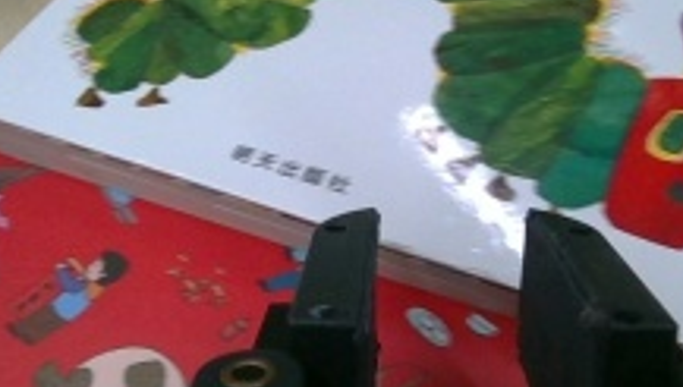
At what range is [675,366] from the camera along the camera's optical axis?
0.07m

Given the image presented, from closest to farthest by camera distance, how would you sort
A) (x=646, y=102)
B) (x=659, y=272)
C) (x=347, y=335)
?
(x=347, y=335)
(x=659, y=272)
(x=646, y=102)

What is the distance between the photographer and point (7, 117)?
0.16 metres

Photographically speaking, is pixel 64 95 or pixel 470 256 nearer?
pixel 470 256

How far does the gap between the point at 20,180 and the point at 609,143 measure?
5.22 inches

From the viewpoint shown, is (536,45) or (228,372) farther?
(536,45)

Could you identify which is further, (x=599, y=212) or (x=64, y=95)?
(x=64, y=95)

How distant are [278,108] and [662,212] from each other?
8.0 cm

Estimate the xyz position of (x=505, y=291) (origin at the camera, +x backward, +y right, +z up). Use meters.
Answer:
(-0.121, 0.029, -0.018)

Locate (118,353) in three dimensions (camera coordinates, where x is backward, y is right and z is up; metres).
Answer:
(-0.135, -0.043, -0.031)

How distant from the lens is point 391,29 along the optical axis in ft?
0.52

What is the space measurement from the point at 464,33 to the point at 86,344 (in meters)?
0.10

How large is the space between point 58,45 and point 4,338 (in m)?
0.07

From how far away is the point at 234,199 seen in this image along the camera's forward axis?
137 mm

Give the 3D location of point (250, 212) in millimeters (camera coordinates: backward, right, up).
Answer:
(-139, -18, -4)

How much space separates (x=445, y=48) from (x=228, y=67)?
1.92 inches

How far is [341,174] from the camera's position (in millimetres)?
135

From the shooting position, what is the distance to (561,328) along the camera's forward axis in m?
0.08

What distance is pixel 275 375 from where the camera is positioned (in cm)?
6.7

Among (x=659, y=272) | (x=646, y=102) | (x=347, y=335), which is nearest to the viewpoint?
(x=347, y=335)

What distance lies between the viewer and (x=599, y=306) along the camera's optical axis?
68 millimetres

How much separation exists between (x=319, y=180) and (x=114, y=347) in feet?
0.17

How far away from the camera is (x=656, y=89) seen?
0.461 ft
